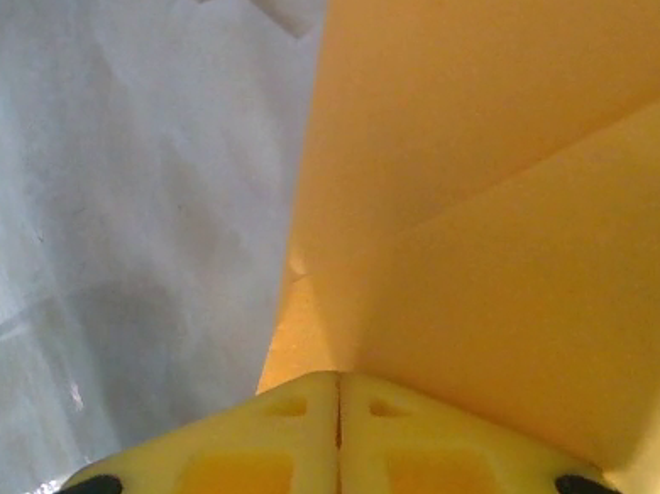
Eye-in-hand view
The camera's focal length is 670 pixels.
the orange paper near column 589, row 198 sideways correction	2.4 cm right.
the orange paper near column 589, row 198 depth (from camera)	6.6 cm.
